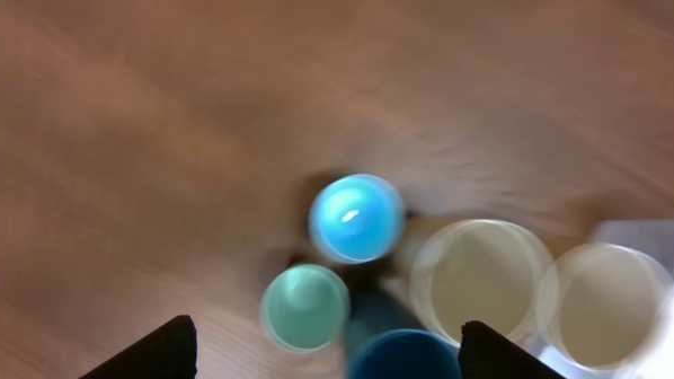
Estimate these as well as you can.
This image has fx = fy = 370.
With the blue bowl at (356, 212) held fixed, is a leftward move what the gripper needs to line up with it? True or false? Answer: False
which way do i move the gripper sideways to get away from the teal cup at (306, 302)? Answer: Right
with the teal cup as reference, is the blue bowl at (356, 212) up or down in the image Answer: Up
